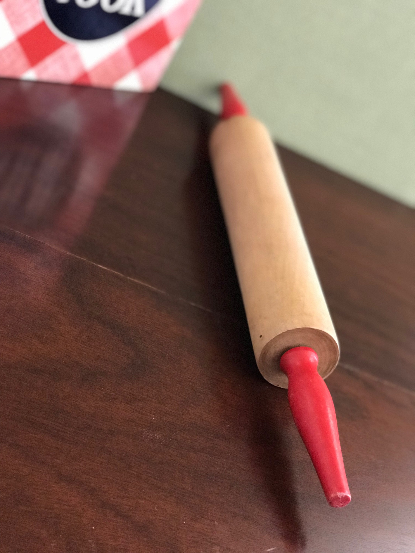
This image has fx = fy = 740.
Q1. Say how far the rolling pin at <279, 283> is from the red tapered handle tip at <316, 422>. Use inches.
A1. Approx. 3.8 in.

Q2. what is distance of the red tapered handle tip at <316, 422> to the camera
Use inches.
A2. Approx. 17.0 in.

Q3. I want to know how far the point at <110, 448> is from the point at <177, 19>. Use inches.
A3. Approx. 15.6 in.

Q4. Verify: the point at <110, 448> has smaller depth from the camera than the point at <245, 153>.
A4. Yes.

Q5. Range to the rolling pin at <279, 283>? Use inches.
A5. Approx. 19.0 in.

